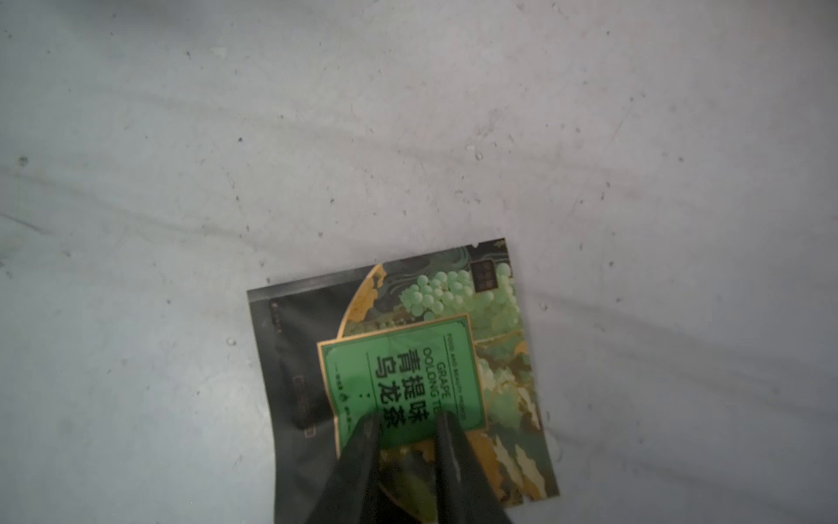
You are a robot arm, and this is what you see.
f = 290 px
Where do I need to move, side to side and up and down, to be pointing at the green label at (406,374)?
left by 0.1 centimeters, then up by 1.3 centimeters
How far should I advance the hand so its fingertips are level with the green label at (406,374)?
0.9 centimeters
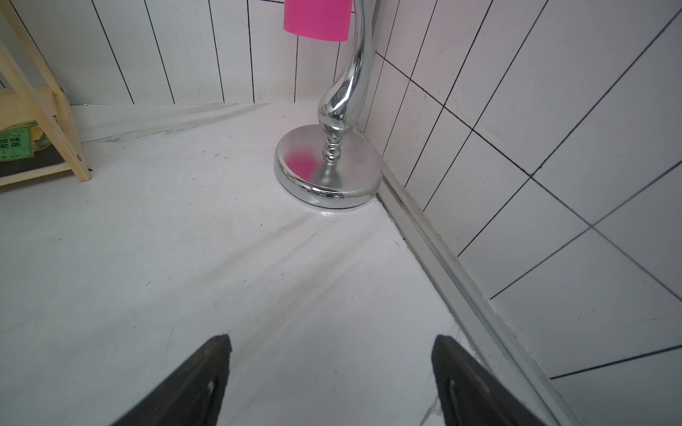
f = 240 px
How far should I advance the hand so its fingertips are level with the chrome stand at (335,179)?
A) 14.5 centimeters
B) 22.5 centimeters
B) 22.5 centimeters
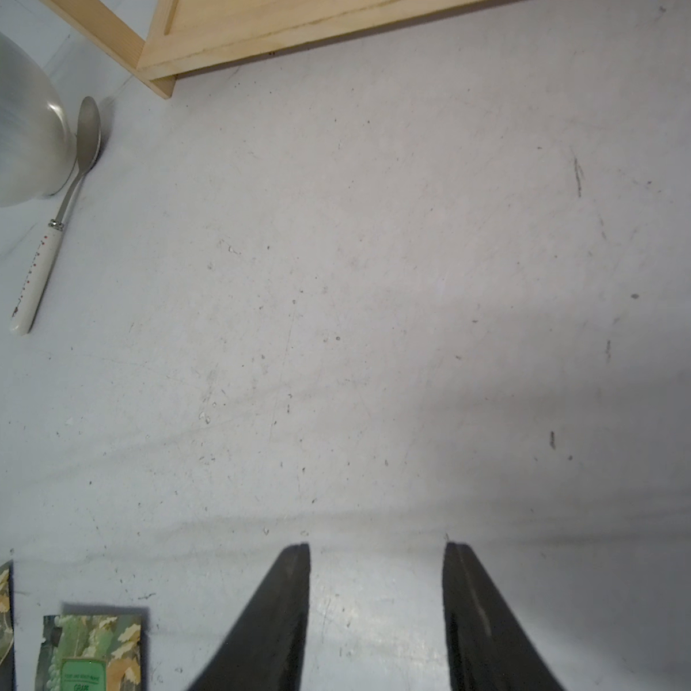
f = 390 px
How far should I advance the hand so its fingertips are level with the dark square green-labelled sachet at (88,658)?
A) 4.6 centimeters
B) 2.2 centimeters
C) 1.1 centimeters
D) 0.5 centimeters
A) 4.6 centimeters
